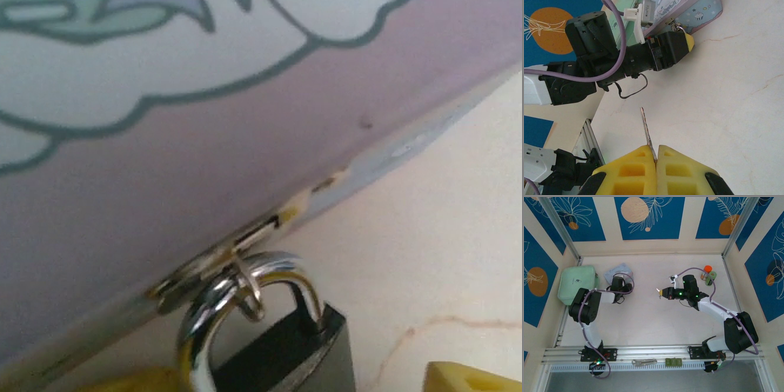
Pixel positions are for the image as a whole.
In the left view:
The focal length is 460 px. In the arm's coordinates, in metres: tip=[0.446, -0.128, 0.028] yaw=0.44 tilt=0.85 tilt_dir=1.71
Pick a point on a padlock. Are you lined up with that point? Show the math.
Padlock: pixel (275, 386)
Spot straight below the gripper: (301, 386)
Error right in the image ~ -0.009 m
Error up in the image ~ 0.001 m
Image right, in the arm's axes = (cos(yaw), sin(yaw)) = (cos(0.44), sin(0.44)) = (0.905, 0.426)
Image up, in the arm's axes = (-sin(yaw), cos(yaw)) = (-0.426, 0.905)
Move = error right * image right + error up * image up = -0.009 * (0.905, 0.426) + 0.001 * (-0.426, 0.905) = (-0.009, -0.003) m
Target = tip + move = (0.446, -0.128) + (-0.009, -0.003) = (0.437, -0.131) m
Distance to move = sqrt((-0.009)**2 + (-0.003)**2) = 0.009 m
Lined up (within 0.02 m)? 0.009 < 0.02, so yes
